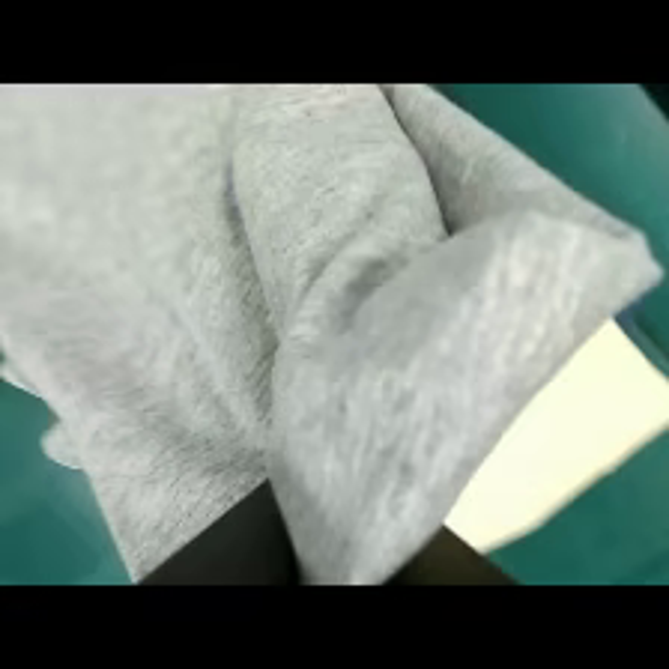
distance camera point <446, 568>
Round it. Answer in a sentence.
Answer: The distance from the camera to point <446, 568> is 0.11 m.
